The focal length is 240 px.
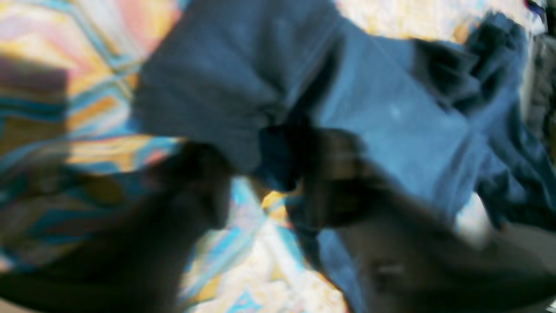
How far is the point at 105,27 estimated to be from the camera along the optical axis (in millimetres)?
78

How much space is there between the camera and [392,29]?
0.183m

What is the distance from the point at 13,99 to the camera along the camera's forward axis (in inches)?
2.64

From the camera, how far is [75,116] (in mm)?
78

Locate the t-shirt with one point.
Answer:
(390,117)

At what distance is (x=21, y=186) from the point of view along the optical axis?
7.1cm

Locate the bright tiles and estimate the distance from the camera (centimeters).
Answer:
(61, 87), 7.4 centimeters

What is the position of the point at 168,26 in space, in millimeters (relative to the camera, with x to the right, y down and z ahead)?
(-44, -51, 91)

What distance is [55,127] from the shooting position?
0.246 ft

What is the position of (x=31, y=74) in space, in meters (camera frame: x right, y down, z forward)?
(-0.074, -0.025, 0.068)

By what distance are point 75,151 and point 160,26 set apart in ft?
0.179

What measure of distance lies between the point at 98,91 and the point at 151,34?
0.093ft

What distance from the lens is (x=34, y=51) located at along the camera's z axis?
0.067m

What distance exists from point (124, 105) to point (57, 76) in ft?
0.064

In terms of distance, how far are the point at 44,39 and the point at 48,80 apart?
0.46 inches

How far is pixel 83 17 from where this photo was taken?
0.240 feet
